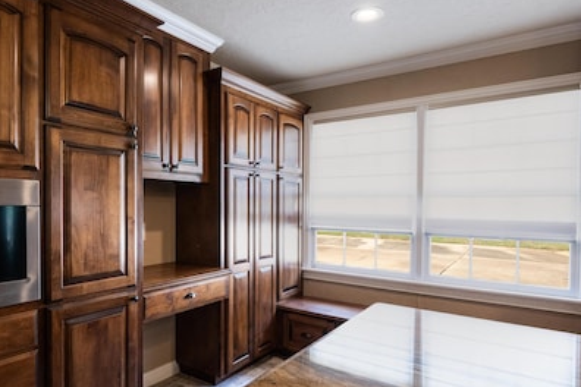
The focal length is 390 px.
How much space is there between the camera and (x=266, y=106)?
3352 millimetres

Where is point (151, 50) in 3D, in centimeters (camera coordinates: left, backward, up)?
(89, -240, 90)

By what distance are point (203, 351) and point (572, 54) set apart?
3.45 metres

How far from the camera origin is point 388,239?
142 inches

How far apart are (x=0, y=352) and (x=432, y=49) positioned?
11.2 ft

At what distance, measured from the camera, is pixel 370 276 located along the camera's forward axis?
358cm

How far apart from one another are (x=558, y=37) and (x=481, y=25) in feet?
1.92

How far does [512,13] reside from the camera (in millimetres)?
2723

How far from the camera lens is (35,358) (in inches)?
59.8

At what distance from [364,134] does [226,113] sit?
143 centimetres

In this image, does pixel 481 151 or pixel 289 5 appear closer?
pixel 289 5

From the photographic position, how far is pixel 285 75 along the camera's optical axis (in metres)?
3.82

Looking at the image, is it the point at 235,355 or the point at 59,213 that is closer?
the point at 59,213

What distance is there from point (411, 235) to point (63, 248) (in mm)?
2757

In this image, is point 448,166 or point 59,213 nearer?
point 59,213

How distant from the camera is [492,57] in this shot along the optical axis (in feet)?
10.6

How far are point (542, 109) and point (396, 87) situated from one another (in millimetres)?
1079

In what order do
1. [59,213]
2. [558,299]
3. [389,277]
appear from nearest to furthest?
[59,213]
[558,299]
[389,277]

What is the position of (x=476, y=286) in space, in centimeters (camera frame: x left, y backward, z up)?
(-144, -319, -74)

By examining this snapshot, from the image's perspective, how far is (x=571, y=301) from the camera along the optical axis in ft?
9.44

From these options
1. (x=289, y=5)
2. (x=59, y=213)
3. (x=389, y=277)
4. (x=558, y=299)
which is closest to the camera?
(x=59, y=213)

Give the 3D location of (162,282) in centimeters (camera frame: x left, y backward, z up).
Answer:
(81, -232, -56)

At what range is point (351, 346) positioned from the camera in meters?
1.22
